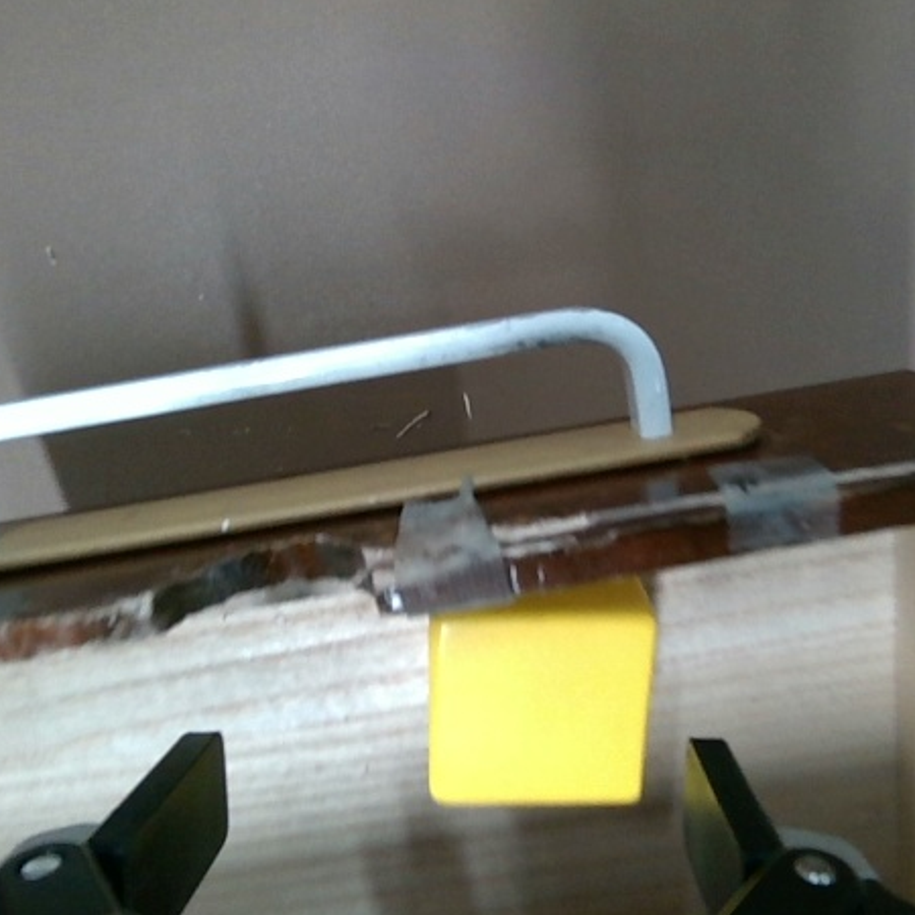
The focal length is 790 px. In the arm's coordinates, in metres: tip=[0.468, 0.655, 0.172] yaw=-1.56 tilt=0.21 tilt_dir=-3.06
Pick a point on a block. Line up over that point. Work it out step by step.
Block: pixel (539, 694)
Where the gripper would land: (464, 735)
Offset right in the image: about 0.016 m
Offset up in the image: about 0.010 m
Image right, in the arm's axes = (cos(yaw), sin(yaw)) = (cos(-1.56), sin(-1.56)) = (0.011, -1.000)
Image up, in the arm's axes = (-sin(yaw), cos(yaw)) = (1.000, 0.011)
Move = offset right * image right + offset up * image up = 0.016 * (0.011, -1.000) + 0.010 * (1.000, 0.011) = (0.010, -0.016) m
Target = tip + move = (0.468, 0.655) + (0.010, -0.016) = (0.478, 0.639) m
Length of the move = sqrt(0.010^2 + (-0.016)^2) = 0.019 m
Lined up already (within 0.02 m)? 0.019 < 0.02, so yes
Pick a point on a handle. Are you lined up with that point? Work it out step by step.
Handle: pixel (267, 387)
Where the gripper would land: (464, 735)
Offset right in the image: about -0.040 m
Offset up in the image: about 0.073 m
Image right, in the arm's axes = (cos(yaw), sin(yaw)) = (cos(-1.56), sin(-1.56)) = (0.011, -1.000)
Image up, in the arm's axes = (-sin(yaw), cos(yaw)) = (1.000, 0.011)
Move = offset right * image right + offset up * image up = -0.040 * (0.011, -1.000) + 0.073 * (1.000, 0.011) = (0.073, 0.041) m
Target = tip + move = (0.468, 0.655) + (0.073, 0.041) = (0.541, 0.696) m
Length of the move = sqrt(0.073^2 + 0.041^2) = 0.084 m
Lined up (within 0.02 m)? 0.084 >= 0.02, so no
